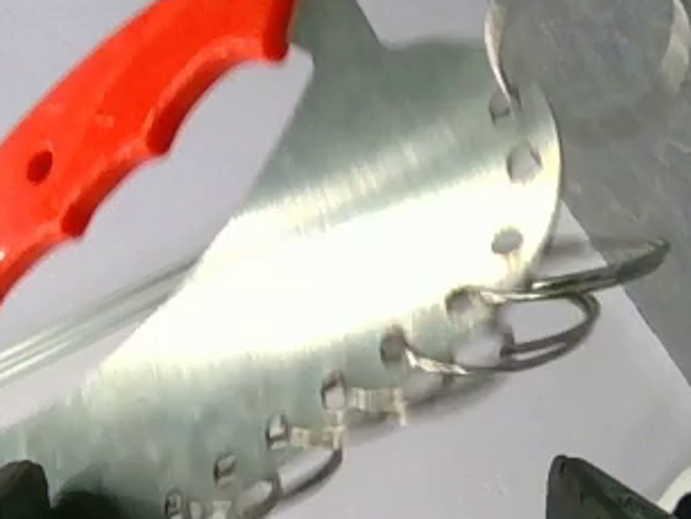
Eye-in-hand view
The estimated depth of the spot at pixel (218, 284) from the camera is 152 millimeters.
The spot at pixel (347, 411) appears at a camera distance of 141 millimeters.
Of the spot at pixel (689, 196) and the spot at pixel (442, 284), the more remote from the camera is the spot at pixel (689, 196).
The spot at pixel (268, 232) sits 150 millimeters from the camera.
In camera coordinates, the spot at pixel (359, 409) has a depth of 140 millimeters.
